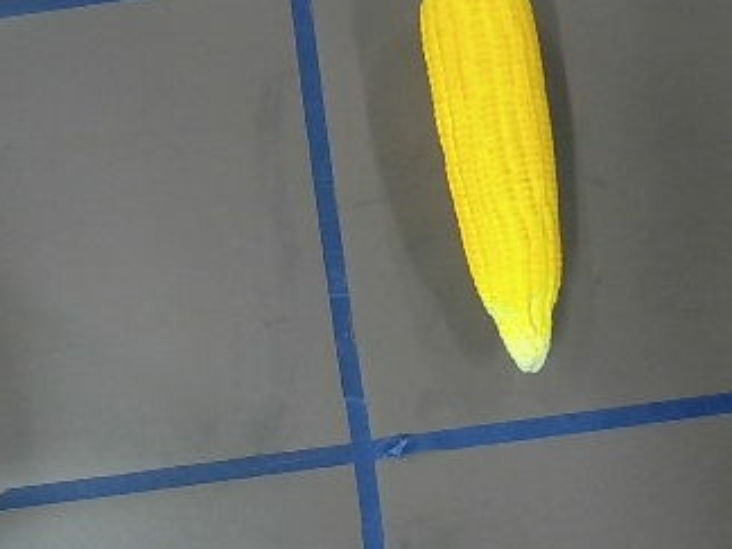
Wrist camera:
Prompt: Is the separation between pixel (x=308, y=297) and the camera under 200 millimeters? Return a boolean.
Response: False

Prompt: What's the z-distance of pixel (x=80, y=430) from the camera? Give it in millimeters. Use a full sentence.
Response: Looking through the camera, pixel (x=80, y=430) is about 499 millimeters away.

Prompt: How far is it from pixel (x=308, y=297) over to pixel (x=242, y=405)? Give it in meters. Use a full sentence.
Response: The segment joining pixel (x=308, y=297) and pixel (x=242, y=405) has a length of 0.061 meters.

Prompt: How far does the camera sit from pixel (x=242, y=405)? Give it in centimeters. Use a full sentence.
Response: Looking through the camera, pixel (x=242, y=405) is about 50.3 centimeters away.

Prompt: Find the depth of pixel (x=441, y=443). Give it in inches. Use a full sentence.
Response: Along the camera's viewing axis, pixel (x=441, y=443) is 20.0 inches out.

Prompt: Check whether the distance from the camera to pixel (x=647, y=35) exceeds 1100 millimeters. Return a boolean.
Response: False

